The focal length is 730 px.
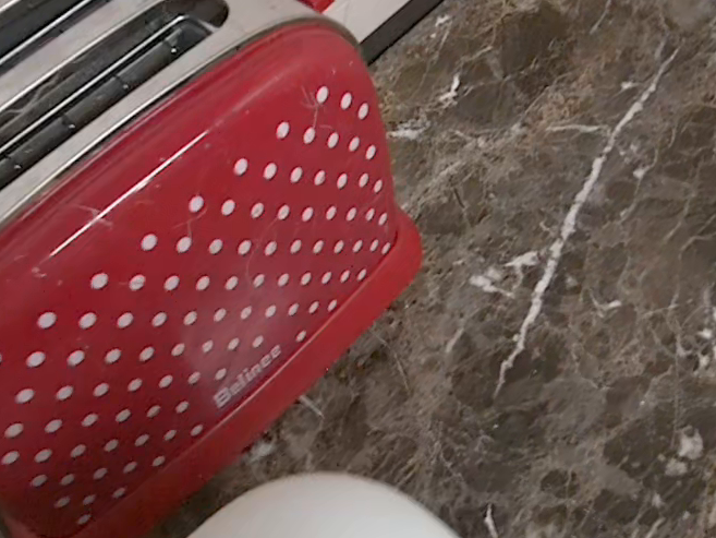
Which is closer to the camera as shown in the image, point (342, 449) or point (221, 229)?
point (221, 229)

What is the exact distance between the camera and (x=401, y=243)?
1.410 feet

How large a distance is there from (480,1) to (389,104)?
0.118 m

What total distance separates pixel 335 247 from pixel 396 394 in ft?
0.320

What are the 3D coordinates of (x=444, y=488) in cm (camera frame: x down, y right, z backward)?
(10.9, 4.3, -39.2)

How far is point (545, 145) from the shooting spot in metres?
0.507

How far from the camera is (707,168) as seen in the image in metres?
0.489

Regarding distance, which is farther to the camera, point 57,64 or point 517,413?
point 517,413

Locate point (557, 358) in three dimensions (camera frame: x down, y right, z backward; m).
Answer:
(0.048, 0.110, -0.427)

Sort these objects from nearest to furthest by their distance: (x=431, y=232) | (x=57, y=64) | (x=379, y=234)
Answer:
(x=57, y=64) → (x=379, y=234) → (x=431, y=232)

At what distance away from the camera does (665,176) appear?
489mm

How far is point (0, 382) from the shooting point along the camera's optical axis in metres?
0.264

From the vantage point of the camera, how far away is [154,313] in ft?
0.982

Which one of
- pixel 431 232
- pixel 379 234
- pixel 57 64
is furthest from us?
pixel 431 232

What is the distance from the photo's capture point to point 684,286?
447mm

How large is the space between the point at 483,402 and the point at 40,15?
0.961 ft

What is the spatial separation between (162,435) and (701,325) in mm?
302

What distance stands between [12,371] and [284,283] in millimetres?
133

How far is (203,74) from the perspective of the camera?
0.286 meters

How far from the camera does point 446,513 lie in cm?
38.5

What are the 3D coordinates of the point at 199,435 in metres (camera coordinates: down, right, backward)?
(0.081, -0.083, -0.368)

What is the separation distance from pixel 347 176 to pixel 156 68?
0.103 metres
